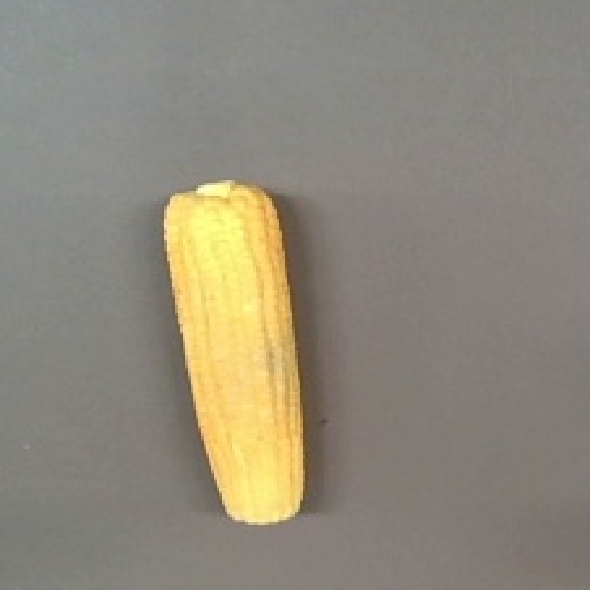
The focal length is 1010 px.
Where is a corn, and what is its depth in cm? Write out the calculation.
Location: (223, 244)
Endpoints: (213, 183), (270, 523)
Size in the image = √((270 − 213)² + (523 − 183)²) = 345 px
True size ≈ 15.5 cm
Distance from the camera = focal length × true size ÷ size in the image = 1010 × 15.5 ÷ 345 = 45.4 cm
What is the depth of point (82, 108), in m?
0.453
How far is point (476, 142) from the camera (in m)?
0.462
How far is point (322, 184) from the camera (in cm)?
46.5
